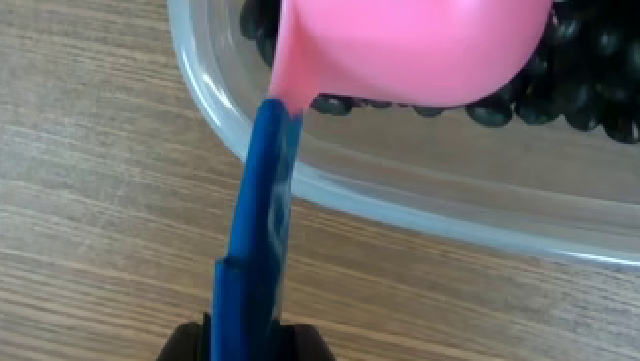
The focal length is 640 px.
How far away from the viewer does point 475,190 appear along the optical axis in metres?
0.137

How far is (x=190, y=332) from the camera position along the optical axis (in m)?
0.087

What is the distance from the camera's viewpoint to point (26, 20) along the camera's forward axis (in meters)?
0.203

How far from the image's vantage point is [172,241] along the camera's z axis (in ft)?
0.795

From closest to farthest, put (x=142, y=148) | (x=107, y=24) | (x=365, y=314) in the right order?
(x=107, y=24)
(x=142, y=148)
(x=365, y=314)

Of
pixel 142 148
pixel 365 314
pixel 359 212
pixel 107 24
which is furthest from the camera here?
pixel 365 314

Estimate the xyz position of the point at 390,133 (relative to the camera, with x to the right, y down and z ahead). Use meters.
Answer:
(0.021, -0.015, 0.202)

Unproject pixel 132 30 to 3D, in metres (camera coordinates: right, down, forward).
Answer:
(-0.061, -0.049, 0.200)

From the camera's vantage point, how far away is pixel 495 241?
135mm

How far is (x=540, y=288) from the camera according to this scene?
0.228 metres

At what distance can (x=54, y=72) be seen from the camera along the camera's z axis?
212 mm

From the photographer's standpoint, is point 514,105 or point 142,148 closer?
point 514,105

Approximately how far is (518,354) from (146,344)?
0.485 feet

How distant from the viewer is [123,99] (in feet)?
0.701

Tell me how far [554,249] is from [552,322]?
4.43 inches

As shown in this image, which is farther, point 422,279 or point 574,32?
point 422,279

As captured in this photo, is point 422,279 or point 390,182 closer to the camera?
point 390,182

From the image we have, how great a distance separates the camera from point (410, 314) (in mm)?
243

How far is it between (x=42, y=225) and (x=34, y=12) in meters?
0.089

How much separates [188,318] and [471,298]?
111 mm

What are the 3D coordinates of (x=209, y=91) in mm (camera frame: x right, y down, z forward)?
(-22, -18, 125)

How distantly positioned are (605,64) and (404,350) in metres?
0.141

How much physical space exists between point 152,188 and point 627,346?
174 millimetres
